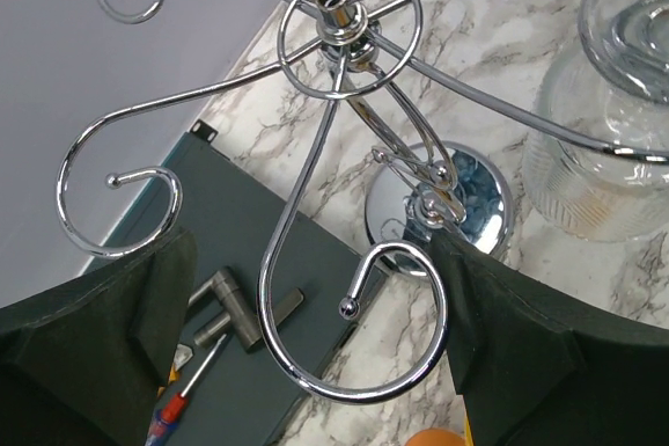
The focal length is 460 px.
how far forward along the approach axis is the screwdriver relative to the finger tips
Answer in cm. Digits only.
1.7
